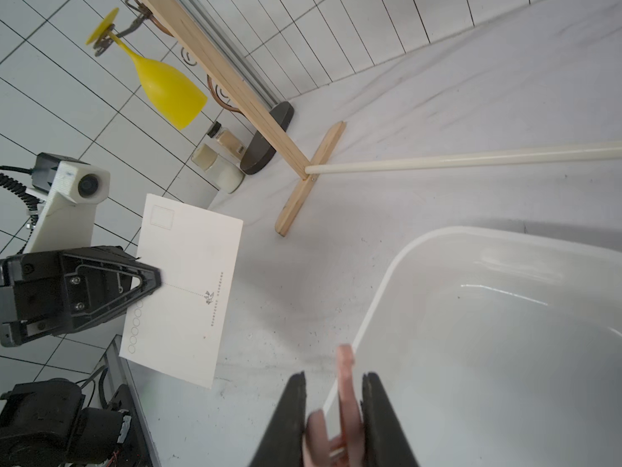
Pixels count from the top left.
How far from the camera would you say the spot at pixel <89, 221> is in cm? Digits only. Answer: 29.4
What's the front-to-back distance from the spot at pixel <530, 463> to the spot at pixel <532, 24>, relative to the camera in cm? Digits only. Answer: 16.8
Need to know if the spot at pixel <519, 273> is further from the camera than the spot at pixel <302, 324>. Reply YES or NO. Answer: NO
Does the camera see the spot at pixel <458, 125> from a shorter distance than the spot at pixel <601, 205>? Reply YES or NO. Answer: NO
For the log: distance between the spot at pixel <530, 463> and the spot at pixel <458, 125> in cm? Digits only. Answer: 30.4
